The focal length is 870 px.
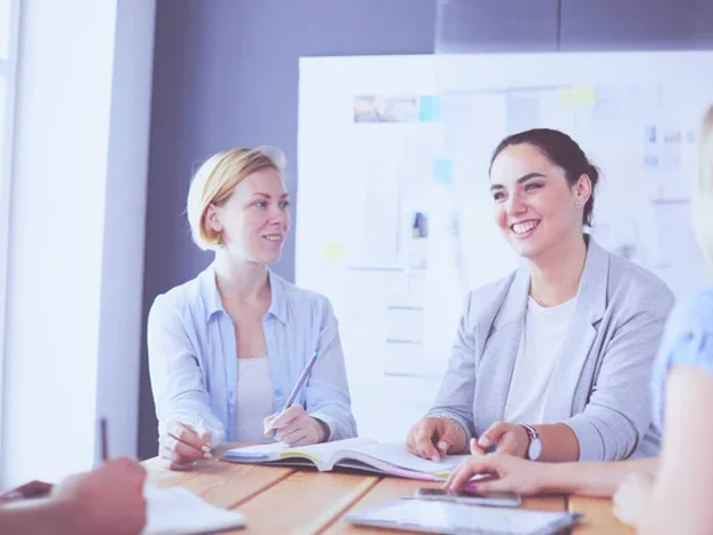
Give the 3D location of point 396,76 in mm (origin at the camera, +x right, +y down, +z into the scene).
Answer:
(151, -718, 3291)

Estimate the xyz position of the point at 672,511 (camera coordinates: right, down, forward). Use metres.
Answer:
(0.29, 0.22, 0.79)

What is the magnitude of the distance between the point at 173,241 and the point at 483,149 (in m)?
1.29

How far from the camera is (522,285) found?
6.94ft

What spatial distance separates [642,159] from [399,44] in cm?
100

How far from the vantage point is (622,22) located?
315 cm

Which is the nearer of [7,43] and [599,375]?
[599,375]

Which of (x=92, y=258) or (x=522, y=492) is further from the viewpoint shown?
(x=92, y=258)

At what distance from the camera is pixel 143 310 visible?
3489mm

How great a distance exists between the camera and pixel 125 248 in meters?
3.35

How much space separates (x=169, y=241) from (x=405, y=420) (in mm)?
1189

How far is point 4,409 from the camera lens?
3183 mm

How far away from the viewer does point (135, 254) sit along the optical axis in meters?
3.44

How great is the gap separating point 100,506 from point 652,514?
0.54 m

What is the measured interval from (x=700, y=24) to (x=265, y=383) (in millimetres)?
2004

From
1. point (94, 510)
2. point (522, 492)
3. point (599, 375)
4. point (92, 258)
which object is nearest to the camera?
point (94, 510)

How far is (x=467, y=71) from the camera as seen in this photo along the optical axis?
3.20m

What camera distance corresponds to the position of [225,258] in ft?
8.18

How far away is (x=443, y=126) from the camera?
322 centimetres

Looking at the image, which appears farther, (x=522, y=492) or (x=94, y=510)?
(x=522, y=492)

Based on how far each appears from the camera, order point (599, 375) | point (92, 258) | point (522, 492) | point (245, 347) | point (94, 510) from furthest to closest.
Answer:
point (92, 258) > point (245, 347) > point (599, 375) > point (522, 492) > point (94, 510)

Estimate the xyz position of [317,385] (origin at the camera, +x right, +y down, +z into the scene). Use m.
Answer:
(-0.10, 0.30, 2.25)

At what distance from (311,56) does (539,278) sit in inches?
65.5
